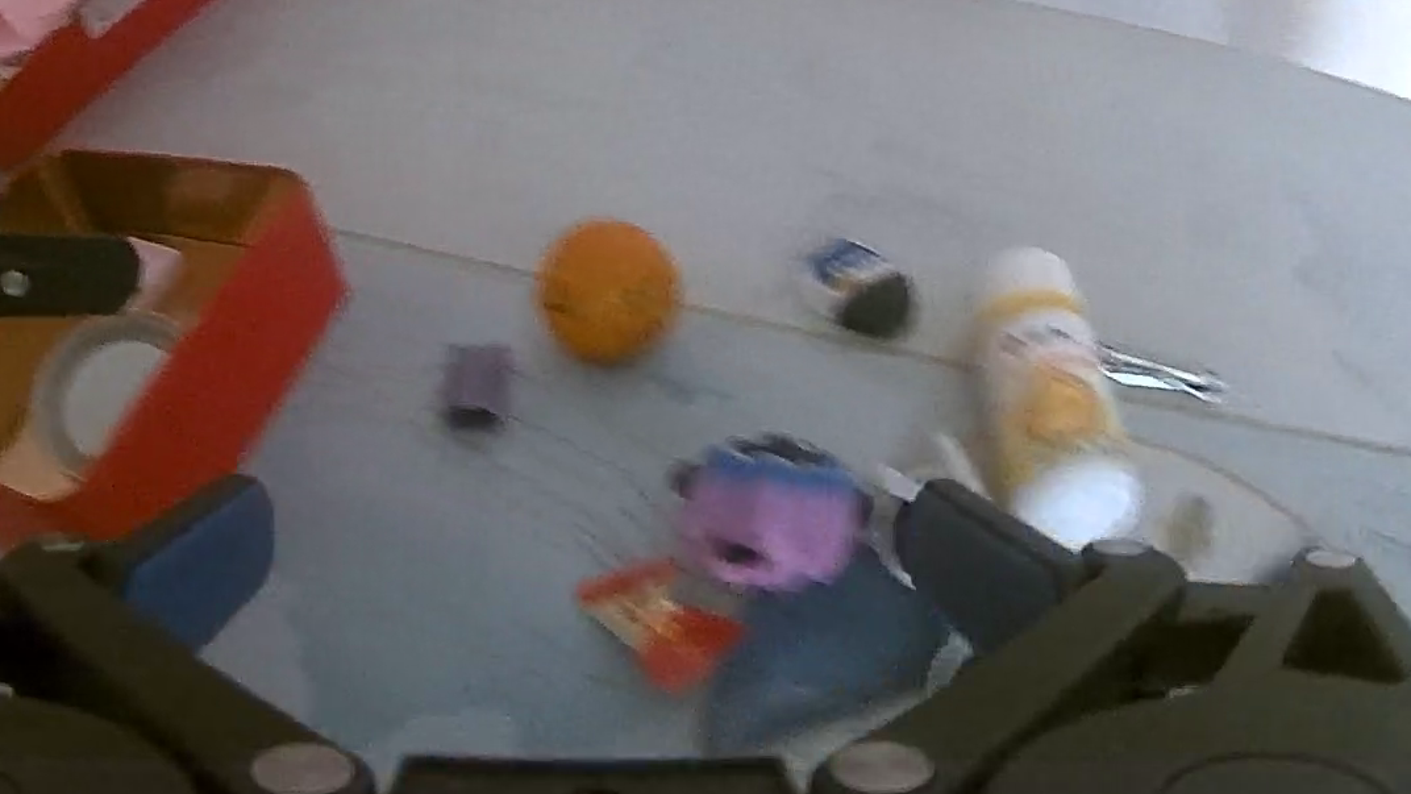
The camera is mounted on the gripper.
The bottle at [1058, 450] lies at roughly 27.8 cm from the camera.
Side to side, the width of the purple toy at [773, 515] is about 5.9 cm.
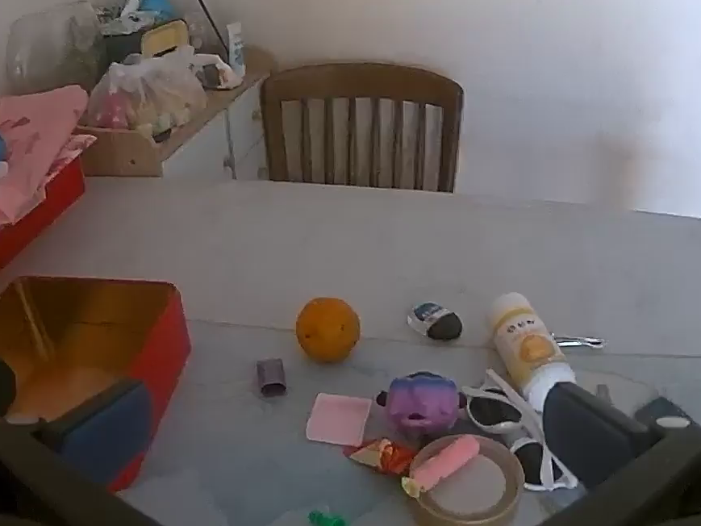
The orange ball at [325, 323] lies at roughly 48.3 cm from the camera.
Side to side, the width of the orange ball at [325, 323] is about 5.3 cm.
